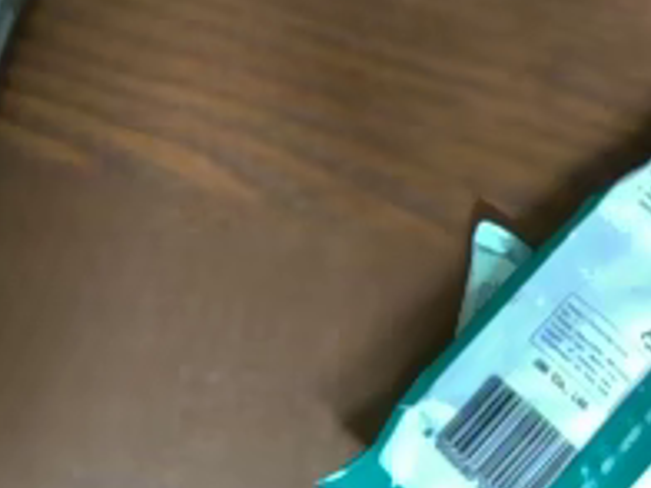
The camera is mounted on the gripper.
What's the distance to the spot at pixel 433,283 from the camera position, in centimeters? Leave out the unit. 39.3
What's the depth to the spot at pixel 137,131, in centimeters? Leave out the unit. 39.8
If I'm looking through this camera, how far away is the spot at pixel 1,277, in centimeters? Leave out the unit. 38.9
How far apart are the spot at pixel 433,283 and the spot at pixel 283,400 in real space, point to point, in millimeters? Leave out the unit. 68
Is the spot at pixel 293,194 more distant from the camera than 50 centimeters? nope
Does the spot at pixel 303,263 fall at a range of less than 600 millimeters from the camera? yep
